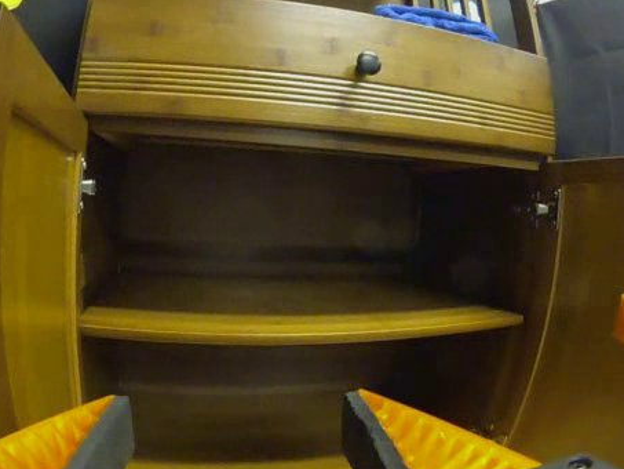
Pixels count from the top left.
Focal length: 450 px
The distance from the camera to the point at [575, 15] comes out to 37.1 inches.
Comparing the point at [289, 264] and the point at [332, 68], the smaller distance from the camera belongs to the point at [332, 68].
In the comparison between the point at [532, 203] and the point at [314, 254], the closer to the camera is the point at [532, 203].
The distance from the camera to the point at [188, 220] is 28.2 inches.
